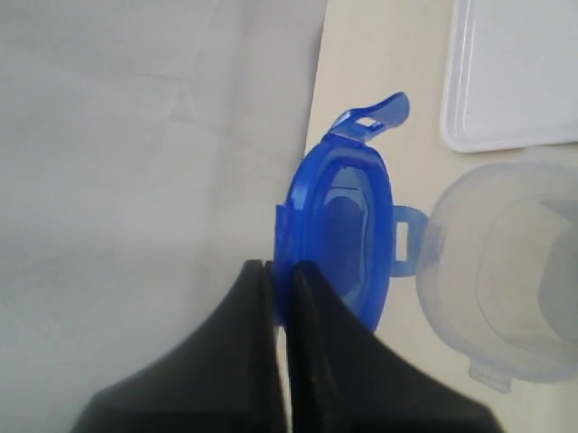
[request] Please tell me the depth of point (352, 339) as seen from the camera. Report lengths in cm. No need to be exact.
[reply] 8 cm.
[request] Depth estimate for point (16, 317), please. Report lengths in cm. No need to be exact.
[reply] 38 cm.
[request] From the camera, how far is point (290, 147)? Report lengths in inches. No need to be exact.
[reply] 22 in.
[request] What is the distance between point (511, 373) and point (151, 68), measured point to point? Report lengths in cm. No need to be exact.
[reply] 42 cm.
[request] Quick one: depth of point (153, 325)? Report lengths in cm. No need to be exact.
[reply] 44 cm.
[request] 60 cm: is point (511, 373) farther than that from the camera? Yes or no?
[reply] No.
